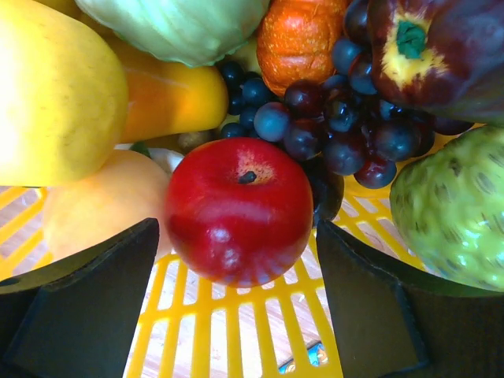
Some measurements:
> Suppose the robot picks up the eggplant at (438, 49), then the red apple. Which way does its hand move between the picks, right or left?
Left
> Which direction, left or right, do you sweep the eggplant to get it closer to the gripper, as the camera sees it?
Left
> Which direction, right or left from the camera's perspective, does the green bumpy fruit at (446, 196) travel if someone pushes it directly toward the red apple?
Left
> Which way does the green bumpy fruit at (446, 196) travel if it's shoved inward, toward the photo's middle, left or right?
Left
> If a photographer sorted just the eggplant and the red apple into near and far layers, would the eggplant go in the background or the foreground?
The foreground
